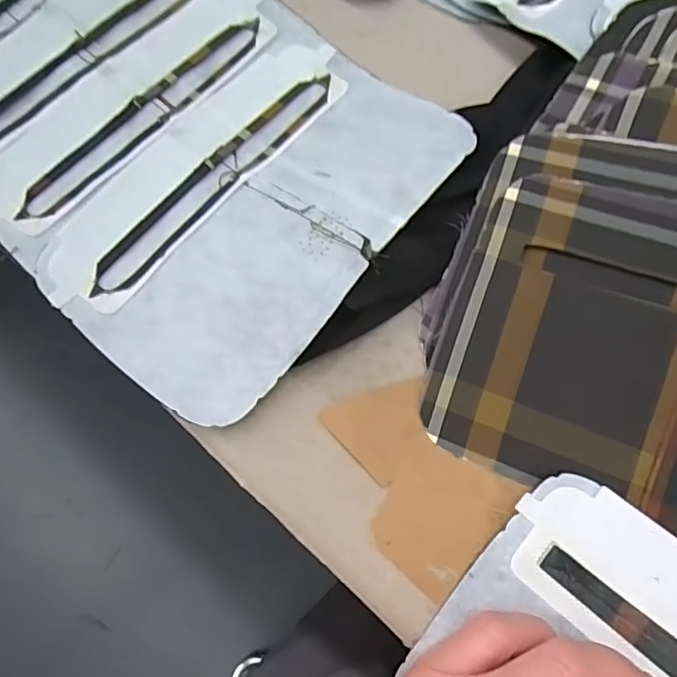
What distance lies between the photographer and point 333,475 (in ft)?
0.76

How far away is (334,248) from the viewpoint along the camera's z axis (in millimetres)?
247

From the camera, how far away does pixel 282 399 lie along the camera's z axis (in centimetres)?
24.4

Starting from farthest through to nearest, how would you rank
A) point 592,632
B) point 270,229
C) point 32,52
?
point 32,52 > point 270,229 > point 592,632

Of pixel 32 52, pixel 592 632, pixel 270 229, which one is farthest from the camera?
pixel 32 52

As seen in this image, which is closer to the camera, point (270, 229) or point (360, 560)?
point (360, 560)

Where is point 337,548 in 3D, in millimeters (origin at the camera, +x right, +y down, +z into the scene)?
(0, 83, 224)

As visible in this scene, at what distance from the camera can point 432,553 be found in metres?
0.22

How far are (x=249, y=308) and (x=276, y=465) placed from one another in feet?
0.22

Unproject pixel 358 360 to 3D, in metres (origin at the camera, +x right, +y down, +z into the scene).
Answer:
(0.009, 0.010, 0.251)

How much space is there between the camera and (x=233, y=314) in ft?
0.80

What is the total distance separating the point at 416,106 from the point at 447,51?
55mm

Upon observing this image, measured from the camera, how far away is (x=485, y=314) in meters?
0.24

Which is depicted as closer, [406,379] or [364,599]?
[364,599]

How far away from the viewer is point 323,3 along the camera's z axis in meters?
0.33

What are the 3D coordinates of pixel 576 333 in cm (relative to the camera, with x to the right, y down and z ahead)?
(9.9, -0.2, 23.6)

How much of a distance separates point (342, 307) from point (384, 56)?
0.16 m

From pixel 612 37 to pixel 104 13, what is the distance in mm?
263

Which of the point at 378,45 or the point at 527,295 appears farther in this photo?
the point at 378,45

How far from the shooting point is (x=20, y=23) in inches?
11.87

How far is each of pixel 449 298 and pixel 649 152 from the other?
0.10 meters

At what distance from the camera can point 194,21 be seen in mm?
309

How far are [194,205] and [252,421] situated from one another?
10.7 centimetres
